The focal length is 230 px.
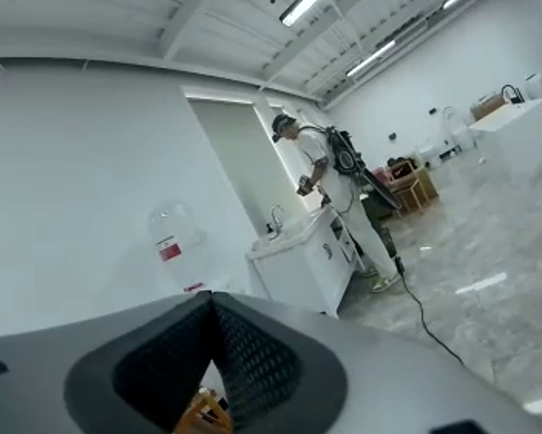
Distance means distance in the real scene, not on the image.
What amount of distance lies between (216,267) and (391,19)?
5.164 meters

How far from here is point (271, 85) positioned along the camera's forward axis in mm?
3545

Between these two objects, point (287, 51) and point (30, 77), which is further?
point (287, 51)

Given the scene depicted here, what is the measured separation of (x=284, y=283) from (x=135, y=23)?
8.264 ft

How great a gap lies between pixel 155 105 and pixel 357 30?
3928mm

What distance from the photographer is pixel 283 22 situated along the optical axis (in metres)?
1.910

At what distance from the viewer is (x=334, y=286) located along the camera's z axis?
72.97 inches

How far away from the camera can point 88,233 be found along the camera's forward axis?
1046mm

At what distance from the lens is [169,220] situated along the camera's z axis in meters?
1.100

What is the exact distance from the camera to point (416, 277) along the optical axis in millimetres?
1902

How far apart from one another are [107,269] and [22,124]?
3.531 feet

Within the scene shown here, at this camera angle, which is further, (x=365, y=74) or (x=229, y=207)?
(x=365, y=74)

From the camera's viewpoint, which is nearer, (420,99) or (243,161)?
(243,161)

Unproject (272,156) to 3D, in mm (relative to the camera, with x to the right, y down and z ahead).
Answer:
(39, -848, 3269)

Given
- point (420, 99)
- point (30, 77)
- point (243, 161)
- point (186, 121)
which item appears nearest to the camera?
point (30, 77)

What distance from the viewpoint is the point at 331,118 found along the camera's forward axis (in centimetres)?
569.1

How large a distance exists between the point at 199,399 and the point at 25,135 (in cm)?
162.5

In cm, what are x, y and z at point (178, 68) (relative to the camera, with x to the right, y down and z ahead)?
(-89.4, -152.3, 195.8)

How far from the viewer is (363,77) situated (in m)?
4.846

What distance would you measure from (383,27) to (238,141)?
12.290 ft

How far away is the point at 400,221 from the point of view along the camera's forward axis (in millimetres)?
3275

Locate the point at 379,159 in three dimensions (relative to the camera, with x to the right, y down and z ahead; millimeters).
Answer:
(2661, -1312, 5556)

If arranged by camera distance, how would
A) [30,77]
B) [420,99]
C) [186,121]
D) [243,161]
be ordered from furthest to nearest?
[420,99] → [243,161] → [186,121] → [30,77]
